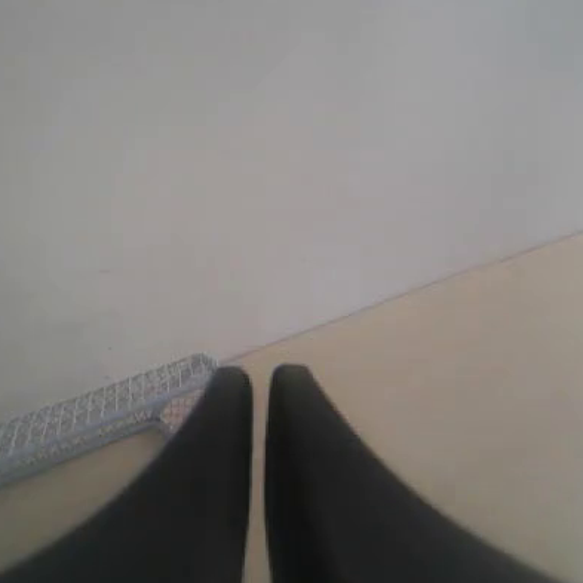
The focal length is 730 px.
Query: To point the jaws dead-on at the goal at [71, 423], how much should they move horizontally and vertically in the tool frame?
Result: In the end effector's frame, pointing the fingers straight at the goal at [71, 423] calls for a shift of 5.2 inches left and 8.2 inches down.
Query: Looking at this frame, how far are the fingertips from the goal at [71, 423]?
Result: The separation between the fingertips and the goal at [71, 423] measures 16.2 inches.
